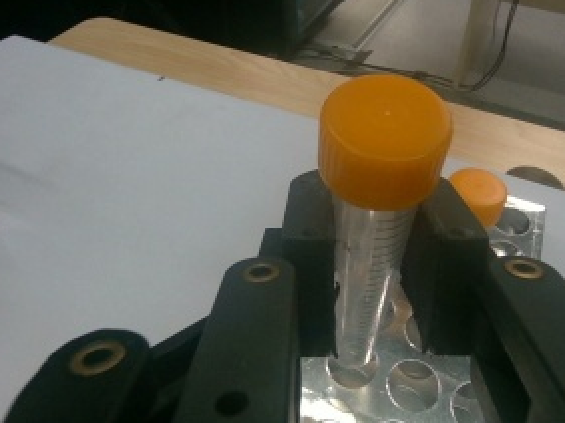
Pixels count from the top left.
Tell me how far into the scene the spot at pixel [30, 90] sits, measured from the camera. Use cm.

43.4 cm.

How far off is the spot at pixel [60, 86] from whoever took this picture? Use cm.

43.4 cm.

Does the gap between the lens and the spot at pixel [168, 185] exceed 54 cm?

No.

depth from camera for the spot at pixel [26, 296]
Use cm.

28.4 cm.

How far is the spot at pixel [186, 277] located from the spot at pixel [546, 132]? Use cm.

33.6 cm.

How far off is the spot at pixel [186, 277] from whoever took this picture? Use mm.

281 mm.

